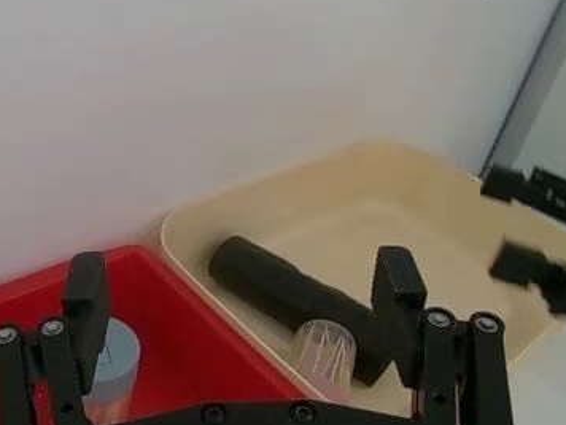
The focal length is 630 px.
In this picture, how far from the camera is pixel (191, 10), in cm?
around 40.1cm

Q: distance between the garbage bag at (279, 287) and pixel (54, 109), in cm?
around 23.7cm

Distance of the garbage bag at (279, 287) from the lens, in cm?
around 51.6cm

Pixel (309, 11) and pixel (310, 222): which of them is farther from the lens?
pixel (310, 222)

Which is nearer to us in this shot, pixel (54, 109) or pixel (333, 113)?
pixel (54, 109)

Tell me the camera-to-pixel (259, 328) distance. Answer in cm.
around 52.5cm

